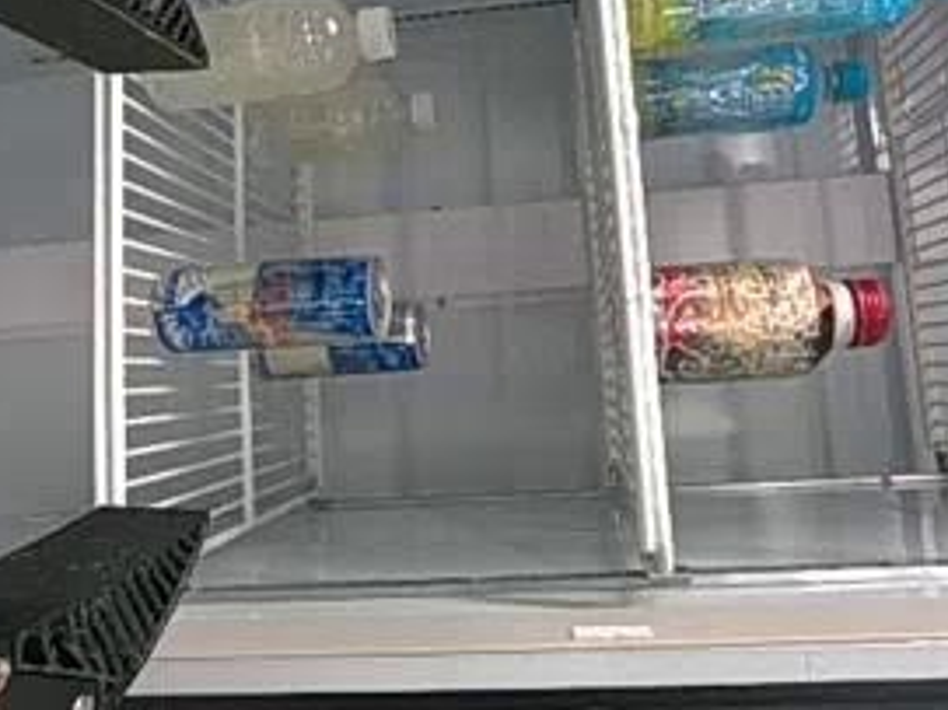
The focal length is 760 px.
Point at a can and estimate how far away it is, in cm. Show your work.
Position in the image: (320, 295)
Opposite edges: (256, 304), (389, 297)
Span in the image = sqrt((389 - 256)^2 + (304 - 297)^2) = 133 px
Actual span: about 7.8 cm
Depth = focal length * actual span / span in the image = 760 * 7.8 / 133 = 44.6 cm
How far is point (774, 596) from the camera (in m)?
0.37
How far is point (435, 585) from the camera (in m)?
0.41
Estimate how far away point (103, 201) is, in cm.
41.9
